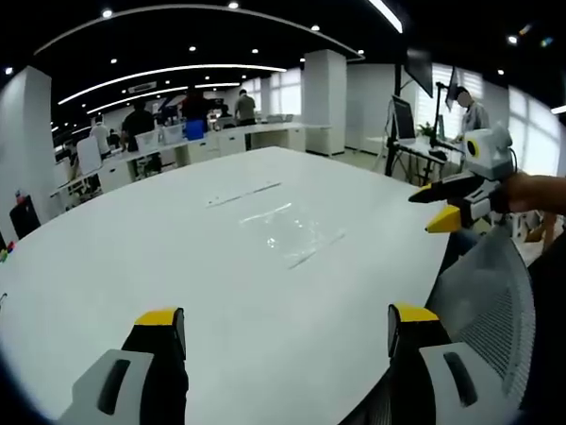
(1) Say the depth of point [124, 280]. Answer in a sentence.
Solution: From the look of it, point [124, 280] is 307 mm from the camera.
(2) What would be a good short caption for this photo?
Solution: Robot gripper over a white office table
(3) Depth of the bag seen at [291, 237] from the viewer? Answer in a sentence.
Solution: The camera depth at the bag seen at [291, 237] is 446 mm.
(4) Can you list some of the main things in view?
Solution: White table, clear plastic bag, grippers, people, ceiling lights, pillar
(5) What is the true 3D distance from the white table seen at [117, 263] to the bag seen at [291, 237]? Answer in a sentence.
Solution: The bag seen at [291, 237] lies at a distance from the white table seen at [117, 263] of about 433 mm.
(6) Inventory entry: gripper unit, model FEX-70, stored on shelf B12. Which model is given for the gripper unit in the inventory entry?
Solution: FEX-70
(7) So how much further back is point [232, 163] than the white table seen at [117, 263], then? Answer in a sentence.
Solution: The camera's distance to point [232, 163] is greater than its distance to the white table seen at [117, 263] by 681 mm.
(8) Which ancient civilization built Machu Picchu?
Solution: The Inca
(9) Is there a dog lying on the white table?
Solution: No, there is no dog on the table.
